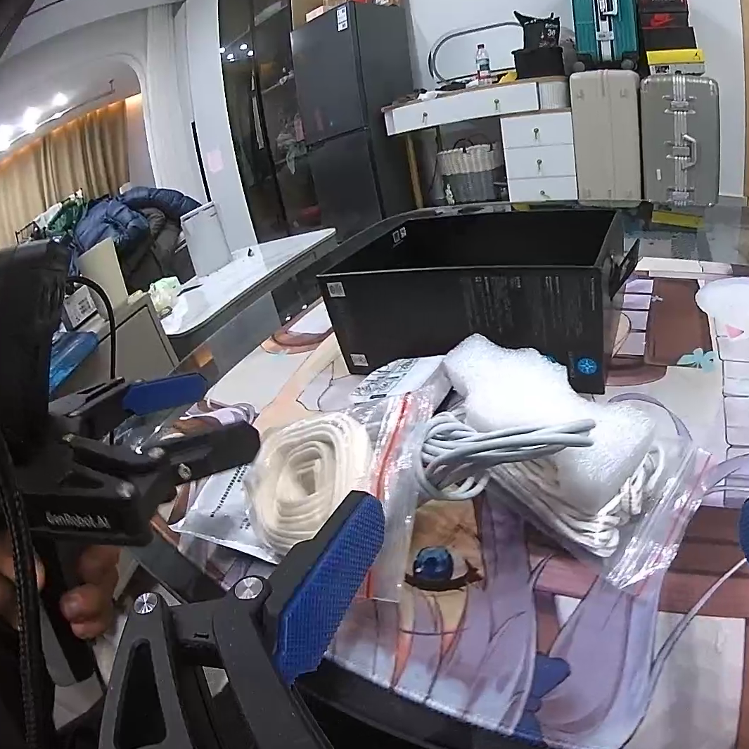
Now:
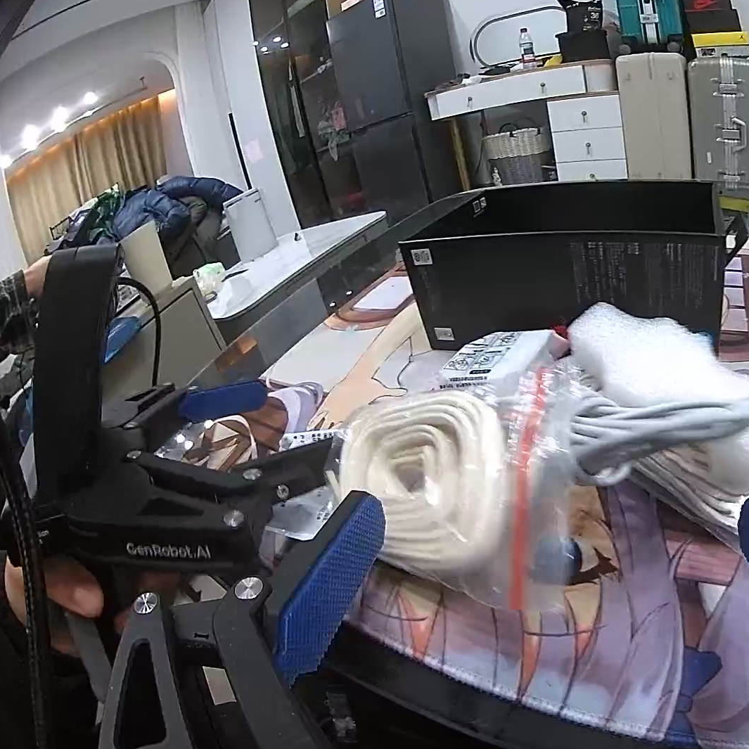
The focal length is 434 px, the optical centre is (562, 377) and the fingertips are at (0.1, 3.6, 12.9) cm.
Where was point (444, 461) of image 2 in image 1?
[326, 473]
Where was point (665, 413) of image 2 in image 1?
[500, 437]
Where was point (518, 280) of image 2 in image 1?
[418, 312]
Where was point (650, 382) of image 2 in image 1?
[503, 408]
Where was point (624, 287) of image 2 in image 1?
[510, 318]
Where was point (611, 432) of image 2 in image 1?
[445, 453]
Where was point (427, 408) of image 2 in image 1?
[316, 427]
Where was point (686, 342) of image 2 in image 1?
[542, 371]
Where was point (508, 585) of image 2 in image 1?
[372, 587]
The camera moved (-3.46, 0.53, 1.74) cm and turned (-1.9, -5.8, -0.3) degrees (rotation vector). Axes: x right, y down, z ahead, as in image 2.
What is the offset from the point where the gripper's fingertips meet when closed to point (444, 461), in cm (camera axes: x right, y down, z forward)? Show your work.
In image 1: (326, 473)
Lens distortion: too large to triangulate
Estimated depth ~ 13.4 cm
Right of the camera ~ -3.8 cm
Down from the camera ~ 2.7 cm
From the fingertips = (right, down, depth) - fingertips = (-3.8, 2.7, 13.4) - (0.1, 3.6, 12.9) = (-3.9, -0.9, 0.5) cm
If I closed now, would that point be between the fingertips? maybe
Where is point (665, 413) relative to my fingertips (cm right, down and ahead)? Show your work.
In image 1: (500, 437)
Lens distortion: small
Corrected for the turn = (500, 437) rotated by (1.9, 5.8, 0.3) degrees = (544, 422)
Shift in x = 544 - 665 = -121 px
Pixels from centre = 544 - 562 = -18 px
Depth = (focal length * move right - pixels from centre * move ahead) / shift = (434 * (-3.46) - (-18) * 1.74) / (-121) = (-1501.64 - (-31.32)) / (-121) = -1470.32 / (-121) = 12.2 cm
Right of the camera = (x - centre x) * depth / focal length = (665 - 562) * 12.2 / 434 = 2.9 cm
Down from the camera = (y - centre y) * depth / focal length = (413 - 377) * 12.2 / 434 = 1.0 cm
From the fingertips = (right, down, depth) - fingertips = (2.9, 1.0, 12.2) - (0.1, 3.6, 12.9) = (2.8, -2.6, -0.7) cm
If I closed now, would that point be between the fingertips? no
